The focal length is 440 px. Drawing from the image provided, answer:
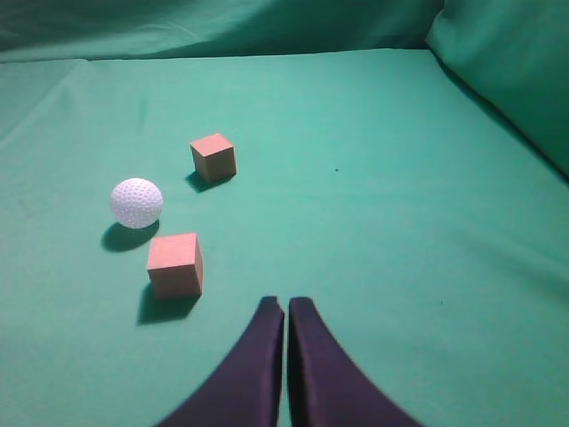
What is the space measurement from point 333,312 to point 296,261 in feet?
0.175

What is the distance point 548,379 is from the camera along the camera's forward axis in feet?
0.788

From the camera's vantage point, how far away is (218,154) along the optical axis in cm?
39.7

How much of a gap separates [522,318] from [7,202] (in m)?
0.424

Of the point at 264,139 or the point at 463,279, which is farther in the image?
the point at 264,139

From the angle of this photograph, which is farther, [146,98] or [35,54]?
[35,54]

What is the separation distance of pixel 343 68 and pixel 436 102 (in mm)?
157

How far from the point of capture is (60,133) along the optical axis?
50.4 cm

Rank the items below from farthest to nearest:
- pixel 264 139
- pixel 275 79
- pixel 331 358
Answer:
pixel 275 79 > pixel 264 139 > pixel 331 358

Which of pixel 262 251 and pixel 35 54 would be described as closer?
pixel 262 251

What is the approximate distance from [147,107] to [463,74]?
0.400m

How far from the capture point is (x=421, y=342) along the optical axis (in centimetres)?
26.3

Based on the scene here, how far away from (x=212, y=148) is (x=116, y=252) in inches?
4.90

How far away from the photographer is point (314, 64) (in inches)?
25.28

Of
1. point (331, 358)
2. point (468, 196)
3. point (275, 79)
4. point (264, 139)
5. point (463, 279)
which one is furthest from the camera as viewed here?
point (275, 79)

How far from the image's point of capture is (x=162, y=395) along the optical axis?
0.243 meters

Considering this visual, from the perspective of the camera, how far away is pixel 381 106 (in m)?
0.522

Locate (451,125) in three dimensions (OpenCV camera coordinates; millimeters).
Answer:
(178, -77, 474)

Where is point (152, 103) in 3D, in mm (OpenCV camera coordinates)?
(-171, -120, 560)

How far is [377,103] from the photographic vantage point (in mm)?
529

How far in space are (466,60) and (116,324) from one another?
490mm

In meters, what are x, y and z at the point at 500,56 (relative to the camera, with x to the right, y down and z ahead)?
(0.227, -0.150, 0.469)

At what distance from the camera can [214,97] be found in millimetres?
567
